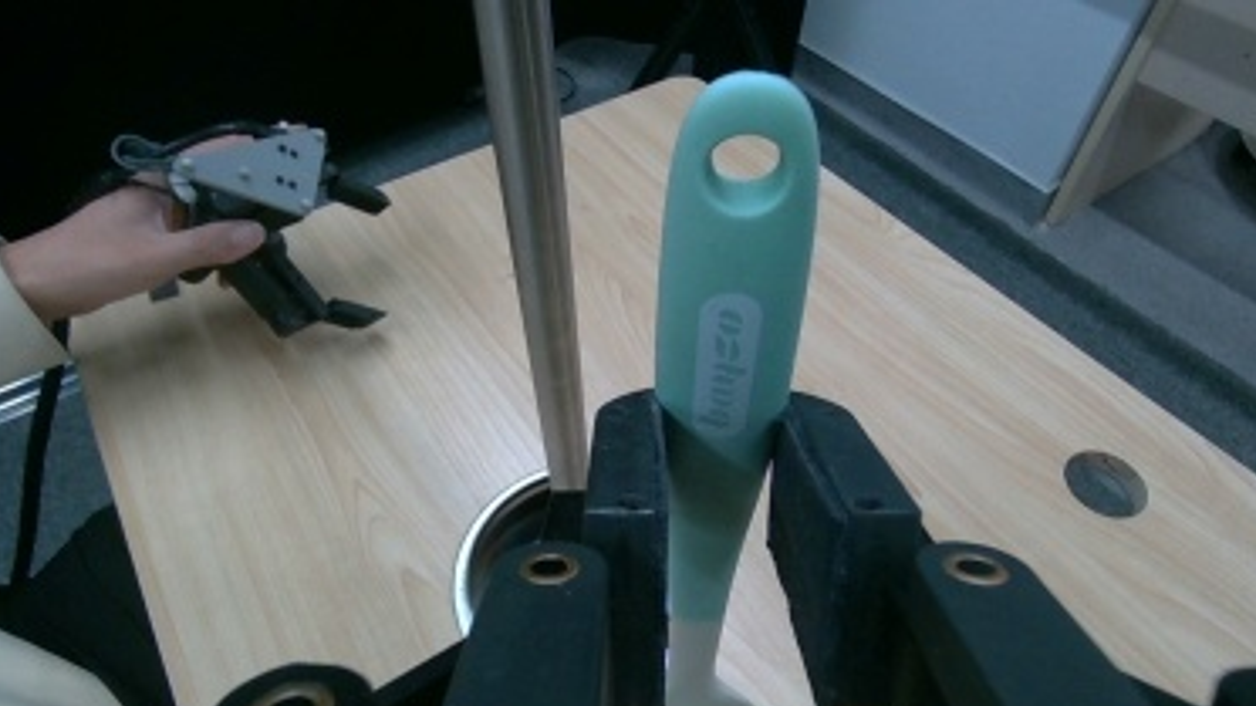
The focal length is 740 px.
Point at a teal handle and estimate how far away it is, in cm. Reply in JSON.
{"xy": [737, 248], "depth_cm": 8.4}
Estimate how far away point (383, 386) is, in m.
0.503
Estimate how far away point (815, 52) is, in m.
1.839
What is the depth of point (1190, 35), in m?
1.203
